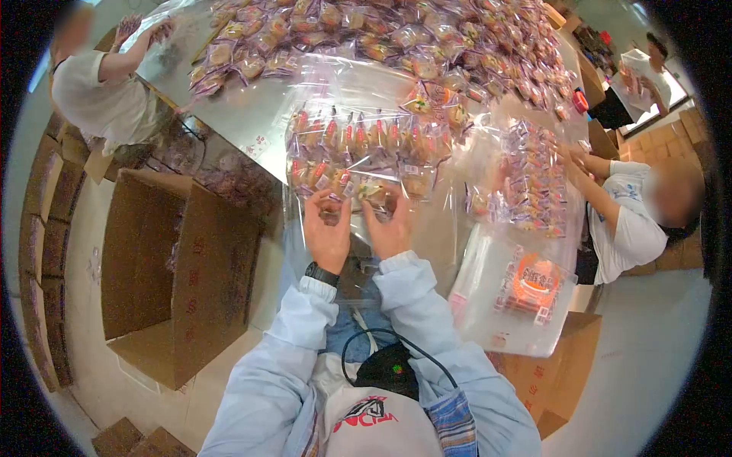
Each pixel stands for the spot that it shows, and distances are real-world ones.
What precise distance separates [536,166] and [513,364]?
774mm

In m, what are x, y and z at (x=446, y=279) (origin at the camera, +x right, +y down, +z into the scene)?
(0.184, 0.115, 0.474)

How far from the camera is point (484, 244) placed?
45.8 centimetres

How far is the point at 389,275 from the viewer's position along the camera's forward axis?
38.6 centimetres

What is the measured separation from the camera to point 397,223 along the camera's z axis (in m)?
0.407

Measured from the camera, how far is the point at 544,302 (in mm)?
454

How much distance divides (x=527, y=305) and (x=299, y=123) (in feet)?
2.161

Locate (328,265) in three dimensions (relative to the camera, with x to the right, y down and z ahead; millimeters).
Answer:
(-54, 65, 386)

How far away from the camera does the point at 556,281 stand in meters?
0.458

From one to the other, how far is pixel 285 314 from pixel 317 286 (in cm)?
6.9

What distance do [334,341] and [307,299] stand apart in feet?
0.555

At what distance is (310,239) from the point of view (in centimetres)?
38.2

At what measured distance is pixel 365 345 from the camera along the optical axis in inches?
17.93

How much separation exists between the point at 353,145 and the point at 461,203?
0.268m

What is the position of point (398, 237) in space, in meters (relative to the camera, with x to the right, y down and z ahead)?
(0.065, 0.020, 0.407)

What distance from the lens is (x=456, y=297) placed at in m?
0.440

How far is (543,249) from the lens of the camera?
48.7 centimetres
